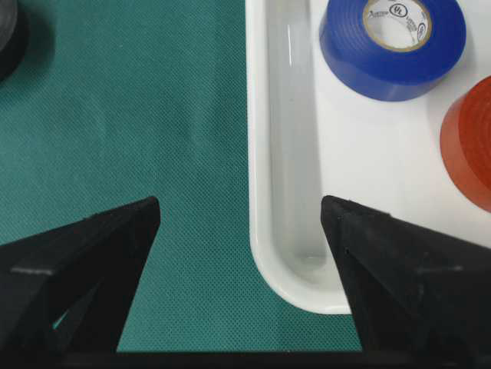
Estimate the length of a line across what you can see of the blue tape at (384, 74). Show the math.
Real size ≈ 7.1 cm
Edges: (322, 50), (462, 50)
Apparent size = 462 - 322 = 140 px
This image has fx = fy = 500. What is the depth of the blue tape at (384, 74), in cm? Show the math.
Distance = focal length · real size / apparent size = 500 · 7.1 / 140 = 25.4 cm
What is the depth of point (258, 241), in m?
0.198
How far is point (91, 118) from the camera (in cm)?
25.2
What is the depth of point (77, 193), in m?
0.241
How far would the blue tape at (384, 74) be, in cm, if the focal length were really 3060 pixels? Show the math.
Distance = focal length · real size / apparent size = 3060 · 7.1 / 140 = 155.2 cm
